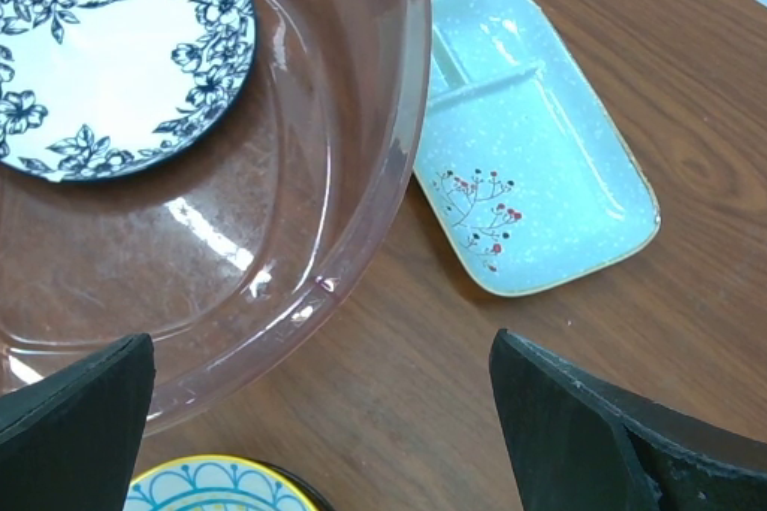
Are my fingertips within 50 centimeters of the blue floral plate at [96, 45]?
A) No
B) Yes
B) Yes
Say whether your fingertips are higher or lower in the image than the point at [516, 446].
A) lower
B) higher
B) higher
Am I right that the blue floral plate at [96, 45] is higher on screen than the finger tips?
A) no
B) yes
B) yes
